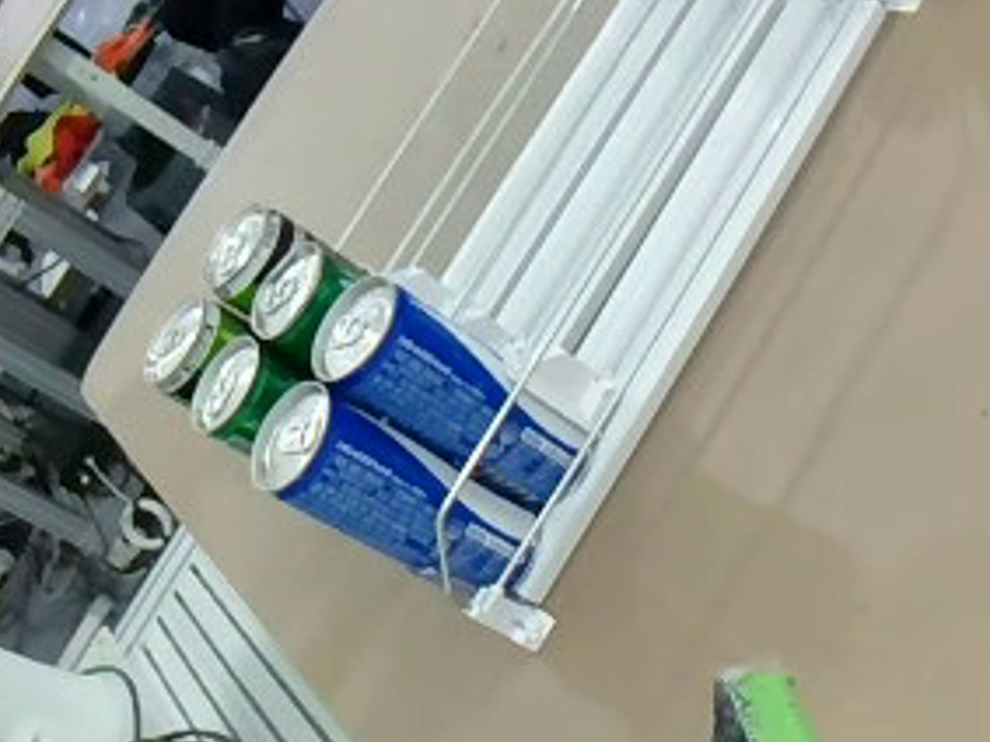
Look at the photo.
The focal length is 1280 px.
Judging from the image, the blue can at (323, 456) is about 12.8 cm long.
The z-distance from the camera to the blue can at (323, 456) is 51.9 cm.
